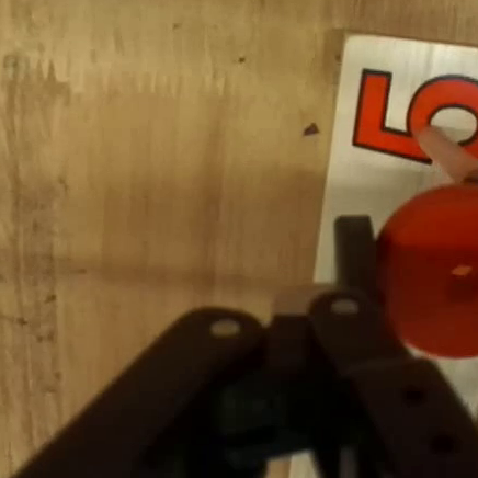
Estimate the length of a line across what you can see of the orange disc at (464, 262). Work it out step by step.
Real span ≈ 3.5 cm
Edge pixels: (464, 184), (464, 356)
Span in the image = 356 - 184 = 172 px
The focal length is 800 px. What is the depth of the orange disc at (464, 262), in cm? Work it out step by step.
Depth = focal length · real span / span in the image = 800 · 3.5 / 172 = 16.3 cm
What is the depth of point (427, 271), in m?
0.161
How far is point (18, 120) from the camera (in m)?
0.225
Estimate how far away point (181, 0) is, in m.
0.219
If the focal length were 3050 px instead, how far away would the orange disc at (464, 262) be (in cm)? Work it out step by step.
Depth = focal length · real span / span in the image = 3050 · 3.5 / 172 = 62.1 cm
